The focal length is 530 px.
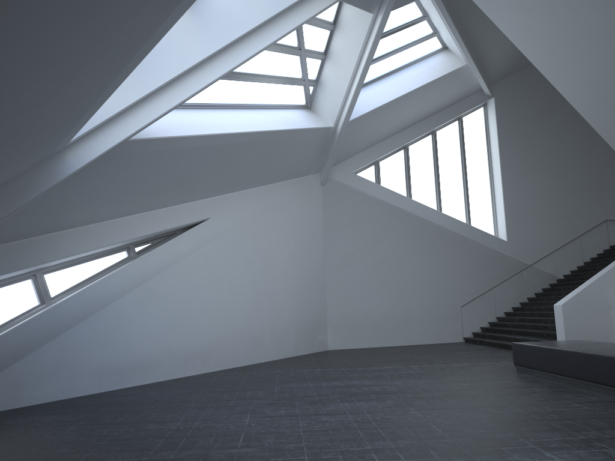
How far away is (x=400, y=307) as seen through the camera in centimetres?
1869

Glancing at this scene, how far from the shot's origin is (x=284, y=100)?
1541cm

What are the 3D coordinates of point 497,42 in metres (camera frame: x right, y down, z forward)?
(6.83, -6.76, 19.13)

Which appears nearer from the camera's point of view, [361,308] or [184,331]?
[184,331]

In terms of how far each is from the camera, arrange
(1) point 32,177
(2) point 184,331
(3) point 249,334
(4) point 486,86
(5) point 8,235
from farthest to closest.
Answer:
(4) point 486,86
(3) point 249,334
(2) point 184,331
(5) point 8,235
(1) point 32,177

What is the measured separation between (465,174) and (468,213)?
155cm

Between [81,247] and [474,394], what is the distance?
7.28 meters

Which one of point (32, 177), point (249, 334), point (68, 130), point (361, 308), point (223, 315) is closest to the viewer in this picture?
point (68, 130)

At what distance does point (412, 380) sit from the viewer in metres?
9.72

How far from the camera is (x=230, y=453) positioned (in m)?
5.15

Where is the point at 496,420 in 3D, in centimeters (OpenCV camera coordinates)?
(221, 221, 620)

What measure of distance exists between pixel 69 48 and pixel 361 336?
15.8 meters

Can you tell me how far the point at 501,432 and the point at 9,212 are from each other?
7.21 m

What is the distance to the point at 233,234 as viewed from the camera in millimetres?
13588

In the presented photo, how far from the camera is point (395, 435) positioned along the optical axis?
18.5 ft

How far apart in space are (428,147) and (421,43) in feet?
13.6

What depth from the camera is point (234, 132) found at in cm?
1218

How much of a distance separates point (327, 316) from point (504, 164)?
9647 millimetres

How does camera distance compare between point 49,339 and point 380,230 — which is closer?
point 49,339

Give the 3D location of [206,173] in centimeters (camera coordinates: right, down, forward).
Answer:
(-234, -132, 1238)

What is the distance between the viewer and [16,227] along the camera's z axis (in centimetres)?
869

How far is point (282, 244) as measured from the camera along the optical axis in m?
15.7

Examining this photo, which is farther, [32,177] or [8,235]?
[8,235]
